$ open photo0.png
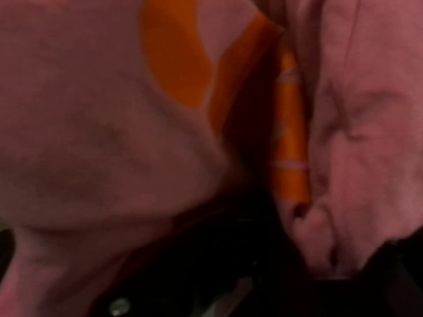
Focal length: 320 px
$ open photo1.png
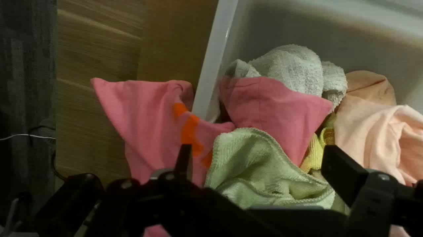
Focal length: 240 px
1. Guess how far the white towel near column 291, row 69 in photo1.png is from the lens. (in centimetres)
Looks like 23.4 centimetres.
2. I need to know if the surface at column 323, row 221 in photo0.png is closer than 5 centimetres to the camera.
Nope.
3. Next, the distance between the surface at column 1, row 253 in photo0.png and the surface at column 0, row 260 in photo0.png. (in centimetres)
I'd say 2.0 centimetres.
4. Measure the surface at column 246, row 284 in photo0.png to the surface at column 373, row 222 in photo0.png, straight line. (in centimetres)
Approximately 5.3 centimetres.
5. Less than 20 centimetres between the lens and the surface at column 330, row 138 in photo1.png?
Nope.
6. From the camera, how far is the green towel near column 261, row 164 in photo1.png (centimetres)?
Its depth is about 23.9 centimetres.
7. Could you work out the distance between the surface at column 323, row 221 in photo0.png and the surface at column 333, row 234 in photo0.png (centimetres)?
Looks like 0.5 centimetres.
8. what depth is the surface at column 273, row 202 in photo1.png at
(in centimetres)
Looks like 23.9 centimetres.
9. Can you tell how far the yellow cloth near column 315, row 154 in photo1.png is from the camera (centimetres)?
Looks like 24.5 centimetres.
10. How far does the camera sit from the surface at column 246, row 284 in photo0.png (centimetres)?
Depth: 12.1 centimetres.
